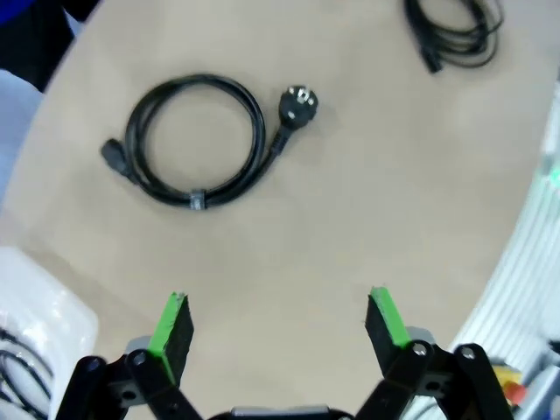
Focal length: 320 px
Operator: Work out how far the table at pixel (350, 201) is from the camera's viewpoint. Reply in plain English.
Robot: Close to 316 millimetres.
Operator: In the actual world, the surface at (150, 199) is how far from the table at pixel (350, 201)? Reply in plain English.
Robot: It's about 207 millimetres.
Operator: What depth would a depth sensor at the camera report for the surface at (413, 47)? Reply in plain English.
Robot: Estimated at 306 millimetres.
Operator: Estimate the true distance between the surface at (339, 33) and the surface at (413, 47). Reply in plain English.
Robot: Estimated: 88 millimetres.
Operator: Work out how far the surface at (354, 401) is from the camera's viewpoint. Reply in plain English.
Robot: Maybe 332 millimetres.
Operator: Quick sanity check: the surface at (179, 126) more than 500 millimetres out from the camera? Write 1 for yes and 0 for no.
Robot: 0
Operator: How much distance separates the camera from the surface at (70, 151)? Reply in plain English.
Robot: It's roughly 310 millimetres from the lens.
